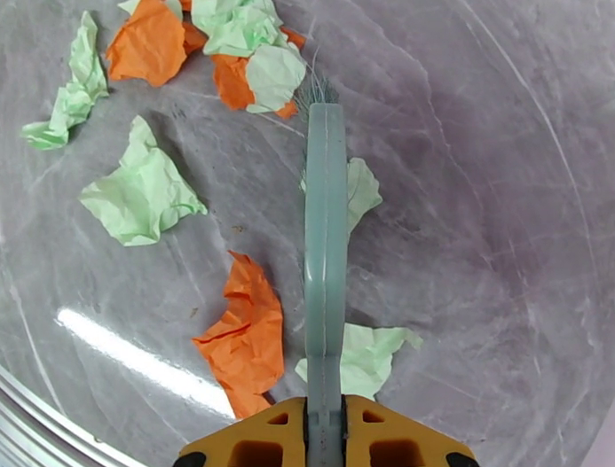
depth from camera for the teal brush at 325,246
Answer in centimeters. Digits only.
8.1
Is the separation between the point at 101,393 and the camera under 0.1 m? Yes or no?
No
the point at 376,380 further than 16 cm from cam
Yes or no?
Yes
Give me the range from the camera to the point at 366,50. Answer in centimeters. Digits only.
26.4
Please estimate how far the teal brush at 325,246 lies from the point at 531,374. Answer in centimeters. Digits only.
28.5
